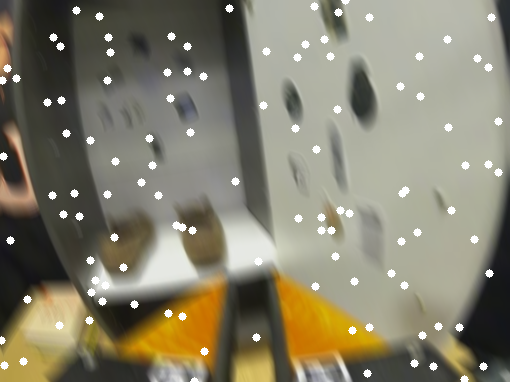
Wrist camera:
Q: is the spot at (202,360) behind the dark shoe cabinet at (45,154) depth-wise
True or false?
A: false
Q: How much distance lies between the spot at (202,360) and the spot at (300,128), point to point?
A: 273 mm
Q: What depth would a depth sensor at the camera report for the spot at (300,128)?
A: 314 mm
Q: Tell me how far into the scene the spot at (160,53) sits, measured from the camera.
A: 609 mm
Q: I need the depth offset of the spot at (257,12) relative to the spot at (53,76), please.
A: -107 mm
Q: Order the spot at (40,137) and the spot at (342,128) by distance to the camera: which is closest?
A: the spot at (342,128)
